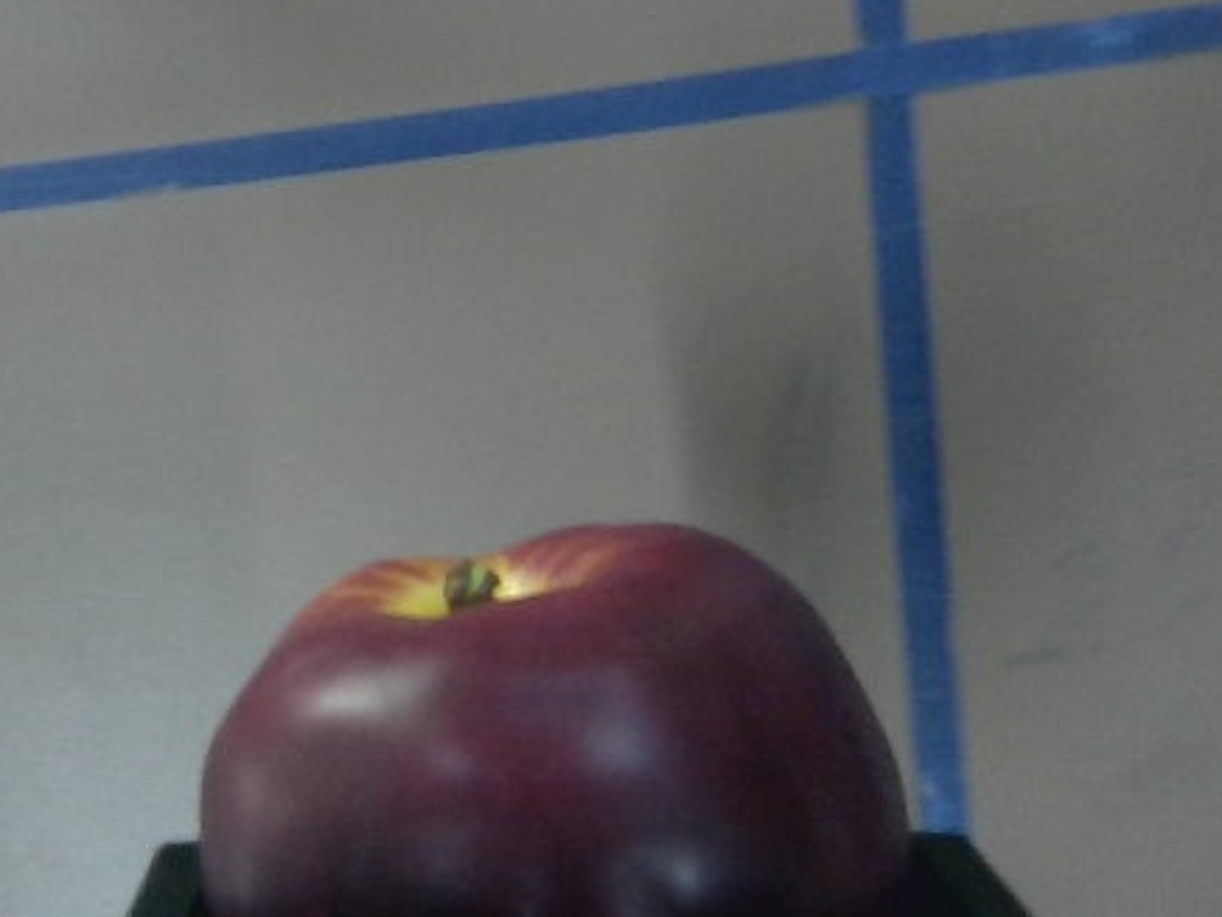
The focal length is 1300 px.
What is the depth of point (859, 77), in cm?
26.3
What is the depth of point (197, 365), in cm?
28.2
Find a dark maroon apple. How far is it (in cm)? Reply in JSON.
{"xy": [556, 825], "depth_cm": 12.9}
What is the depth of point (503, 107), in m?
0.27
